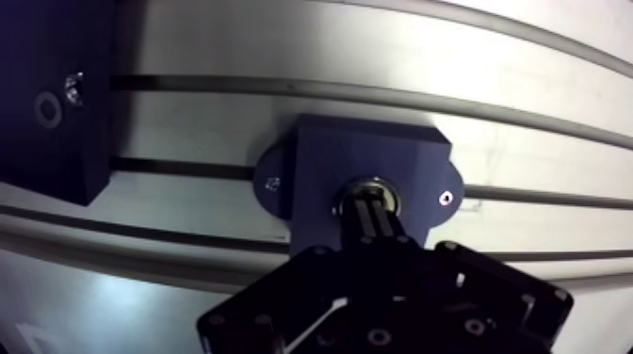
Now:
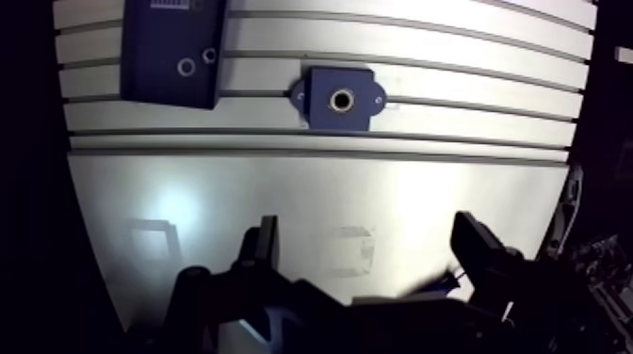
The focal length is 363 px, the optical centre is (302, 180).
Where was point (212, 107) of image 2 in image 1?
[87, 203]
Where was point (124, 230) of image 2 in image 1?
[27, 335]
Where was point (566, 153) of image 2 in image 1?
out of view
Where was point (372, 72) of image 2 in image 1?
[446, 142]
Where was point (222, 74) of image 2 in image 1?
[114, 125]
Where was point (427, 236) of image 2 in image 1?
out of view
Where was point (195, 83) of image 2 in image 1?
[66, 143]
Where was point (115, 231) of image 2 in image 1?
[17, 333]
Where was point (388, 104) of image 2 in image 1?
[464, 204]
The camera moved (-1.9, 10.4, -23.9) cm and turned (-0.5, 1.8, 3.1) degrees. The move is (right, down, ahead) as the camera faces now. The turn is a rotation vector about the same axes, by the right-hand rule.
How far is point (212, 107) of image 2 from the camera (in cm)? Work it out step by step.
Same point in image 1: (87, 203)
Lens distortion: too large to triangulate
Depth by eye ≈ 41.1 cm
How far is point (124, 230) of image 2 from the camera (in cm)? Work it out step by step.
Same point in image 1: (27, 335)
Lens distortion: too large to triangulate
Depth by eye ≈ 51.0 cm
